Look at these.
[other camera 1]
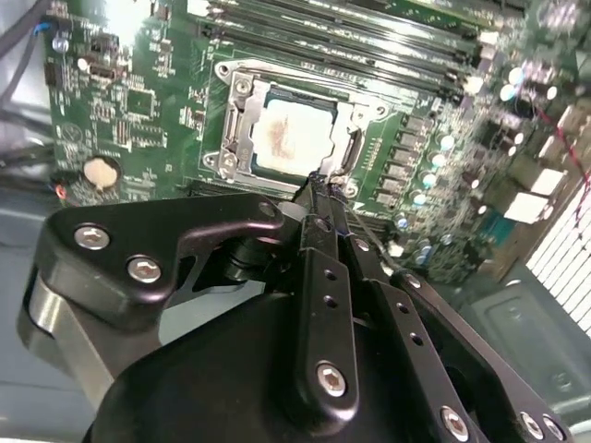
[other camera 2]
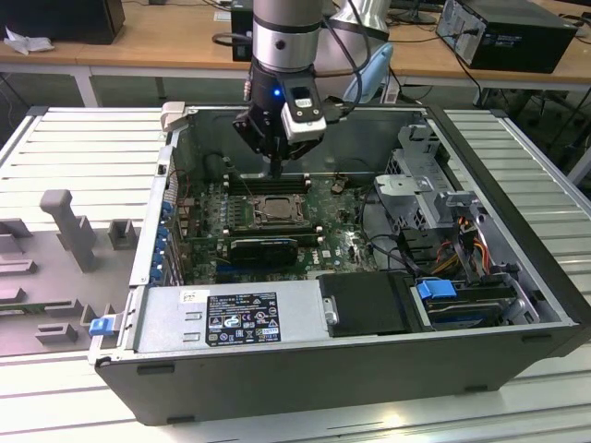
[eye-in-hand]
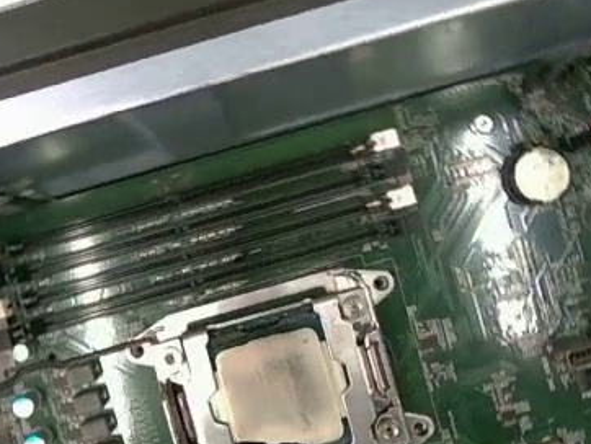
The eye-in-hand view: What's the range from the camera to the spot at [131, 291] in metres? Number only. 0.237
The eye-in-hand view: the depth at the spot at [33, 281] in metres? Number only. 0.231
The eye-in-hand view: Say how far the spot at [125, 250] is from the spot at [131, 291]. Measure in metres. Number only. 0.015
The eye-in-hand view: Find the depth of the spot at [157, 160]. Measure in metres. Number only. 0.233
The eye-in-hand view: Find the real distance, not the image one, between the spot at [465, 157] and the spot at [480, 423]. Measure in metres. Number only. 0.099
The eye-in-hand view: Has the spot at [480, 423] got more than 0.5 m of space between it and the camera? no
